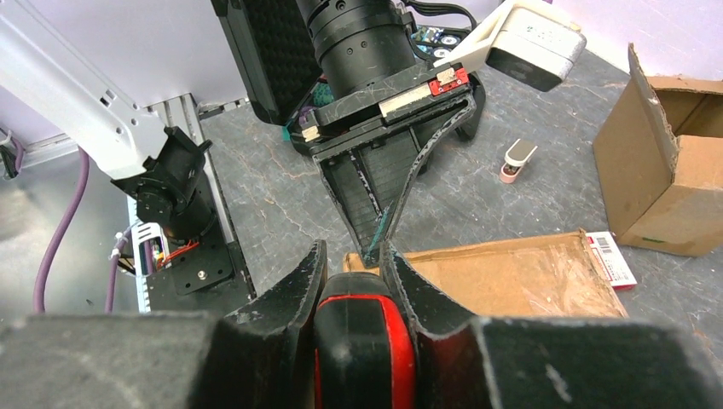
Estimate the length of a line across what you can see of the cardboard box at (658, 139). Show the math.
Real span ~ 20.1 cm
Opposite edges: (658, 77), (658, 250)
Span in pixels = 250 - 77 = 173 px
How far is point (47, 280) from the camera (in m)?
0.467
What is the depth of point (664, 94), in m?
0.427
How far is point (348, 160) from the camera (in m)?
0.232
